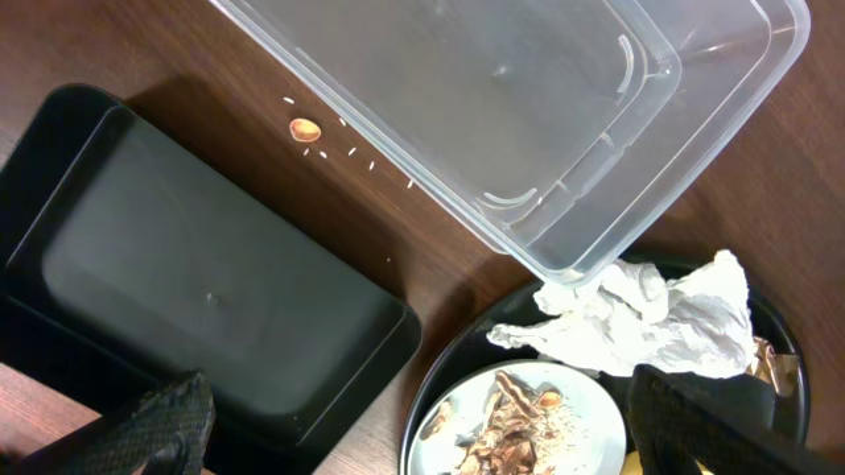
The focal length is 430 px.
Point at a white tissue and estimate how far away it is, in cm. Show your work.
Position in the image: (638, 318)
Edge pixels: (489, 338), (749, 311)
Span in pixels = sqrt((749 - 489)^2 + (338 - 311)^2) = 261 px
Actual span: about 20.9 cm
Depth = focal length * actual span / span in pixels = 430 * 20.9 / 261 = 34.4 cm
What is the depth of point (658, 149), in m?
0.267
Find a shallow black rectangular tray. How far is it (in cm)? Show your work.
Position in the image: (74, 170)
Edge pixels: (98, 411), (250, 198)
Span in pixels = sqrt((250 - 98)^2 + (411 - 198)^2) = 262 px
Actual span: about 17.9 cm
Depth = focal length * actual span / span in pixels = 430 * 17.9 / 262 = 29.4 cm
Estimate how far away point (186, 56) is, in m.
0.280
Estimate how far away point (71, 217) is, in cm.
29.4
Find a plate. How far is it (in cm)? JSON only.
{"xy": [544, 375], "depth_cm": 35.1}
